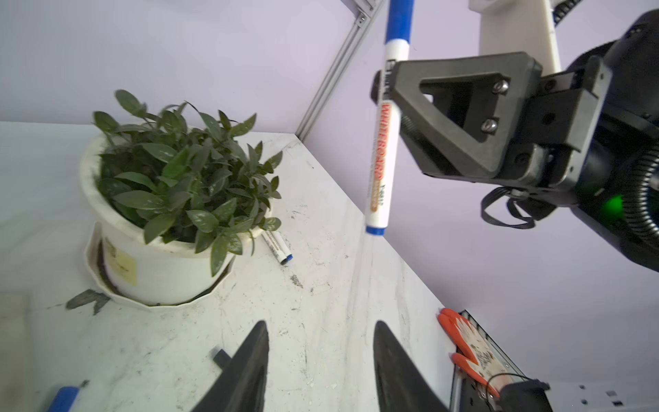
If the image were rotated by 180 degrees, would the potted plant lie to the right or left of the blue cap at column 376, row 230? right
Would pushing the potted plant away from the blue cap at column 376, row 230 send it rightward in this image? no
